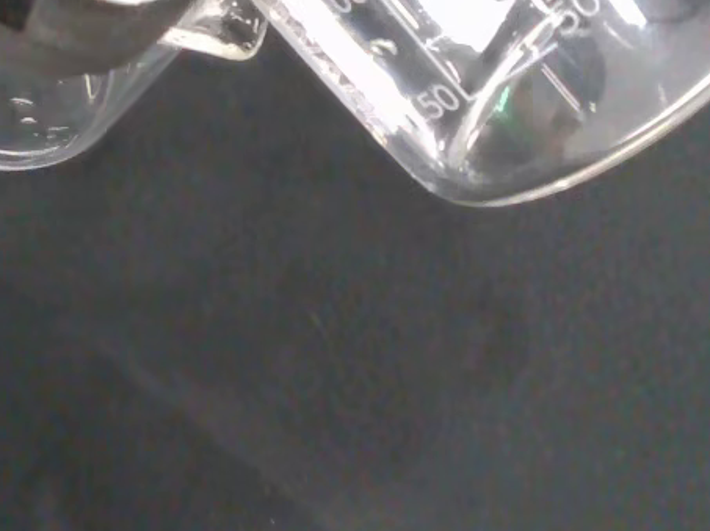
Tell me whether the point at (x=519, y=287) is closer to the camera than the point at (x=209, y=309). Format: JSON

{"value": false}

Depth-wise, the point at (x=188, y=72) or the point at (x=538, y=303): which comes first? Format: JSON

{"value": "point at (x=188, y=72)"}

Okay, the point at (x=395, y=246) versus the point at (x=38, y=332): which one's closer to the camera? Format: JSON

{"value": "point at (x=38, y=332)"}

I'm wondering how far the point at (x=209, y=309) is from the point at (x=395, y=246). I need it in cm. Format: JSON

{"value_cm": 6.7}

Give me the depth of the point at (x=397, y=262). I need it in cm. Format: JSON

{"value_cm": 30.1}

